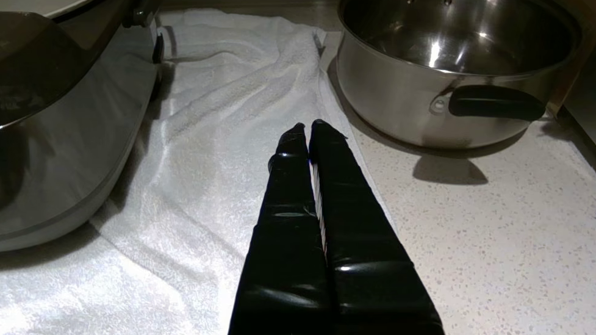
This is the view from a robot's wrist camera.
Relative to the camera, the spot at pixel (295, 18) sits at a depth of six hundred millimetres.
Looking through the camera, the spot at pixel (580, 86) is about four hundred twenty-four millimetres away.
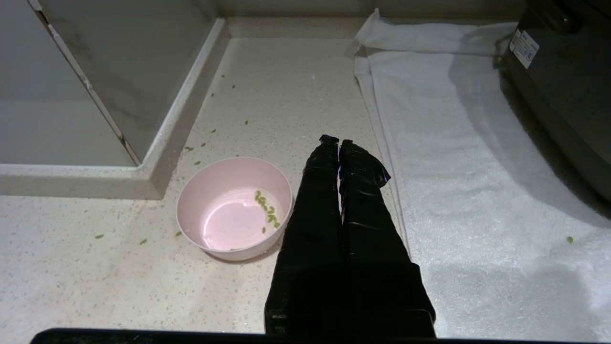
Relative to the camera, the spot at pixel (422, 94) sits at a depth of four hundred ninety millimetres.
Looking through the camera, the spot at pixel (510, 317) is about two hundred eighty-five millimetres away.
